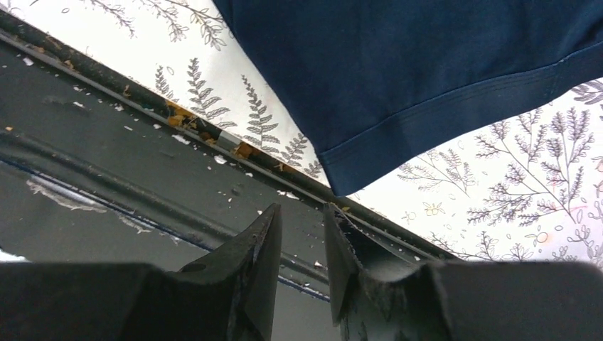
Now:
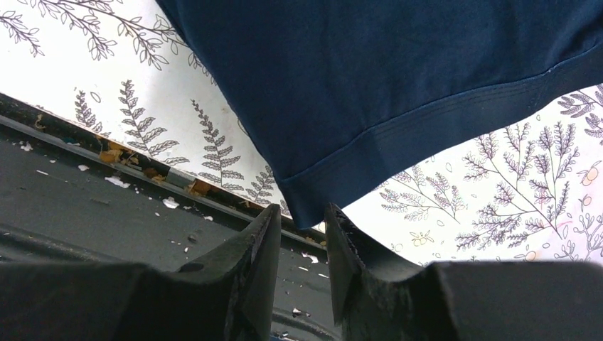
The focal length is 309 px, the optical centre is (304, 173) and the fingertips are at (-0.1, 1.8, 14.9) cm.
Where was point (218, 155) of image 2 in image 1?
[260, 121]
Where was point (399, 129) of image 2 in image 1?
[421, 115]
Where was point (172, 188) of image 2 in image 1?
[221, 150]
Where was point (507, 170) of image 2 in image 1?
[518, 151]
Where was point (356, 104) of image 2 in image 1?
[383, 93]
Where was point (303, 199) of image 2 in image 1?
[336, 169]
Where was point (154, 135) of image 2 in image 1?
[211, 102]
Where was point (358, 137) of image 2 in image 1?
[384, 121]
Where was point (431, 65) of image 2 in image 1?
[449, 59]
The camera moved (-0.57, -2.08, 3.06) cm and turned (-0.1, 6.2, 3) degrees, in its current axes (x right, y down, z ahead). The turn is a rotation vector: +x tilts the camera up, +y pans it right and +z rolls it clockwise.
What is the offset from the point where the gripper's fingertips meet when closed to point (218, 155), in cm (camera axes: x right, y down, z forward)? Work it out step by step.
Match in image 1: (260, 121)
Lens distortion: small
Corrected for the turn = (260, 121) rotated by (0.1, -6.2, -3) degrees = (222, 123)
Disparity in y = 123 - 155 = -32 px
Pixels from centre = 123 - 173 = -50 px
Depth = (focal length × move down - pixels from centre × move ahead) / disparity = (309 × (-2.08) - (-50) × 3.06) / (-32) = (-642.72 - (-153)) / (-32) = -489.72 / (-32) = 15.3 cm
Right of the camera = (x - centre x) × depth / focal length = (218 - 304) × 15.3 / 309 = -4.3 cm
Down from the camera = (y - centre y) × depth / focal length = (155 - 173) × 15.3 / 309 = -0.9 cm
Offset = (right, down, depth) - fingertips = (-4.3, -0.9, 15.3) - (-0.1, 1.8, 14.9) = (-4.2, -2.7, 0.4) cm
Between the fingers? no
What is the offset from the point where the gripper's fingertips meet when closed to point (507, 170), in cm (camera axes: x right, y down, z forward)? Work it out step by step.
Match in image 1: (518, 151)
Lens distortion: small
Corrected for the turn = (518, 151) rotated by (0.1, -6.2, -3) degrees = (471, 142)
Disparity in x = 471 - 507 = -36 px
Pixels from centre = 471 - 304 = 167 px
Depth = (focal length × move right - pixels from centre × move ahead) / disparity = (309 × (-0.57) - 167 × 3.06) / (-36) = (-176.13 - 511.02) / (-36) = -687.15 / (-36) = 19.1 cm
Right of the camera ≈ 12.7 cm
Down from the camera ≈ -0.2 cm
Offset = (right, down, depth) - fingertips = (12.7, -0.2, 19.1) - (-0.1, 1.8, 14.9) = (12.8, -2.0, 4.2) cm
Between the fingers? no
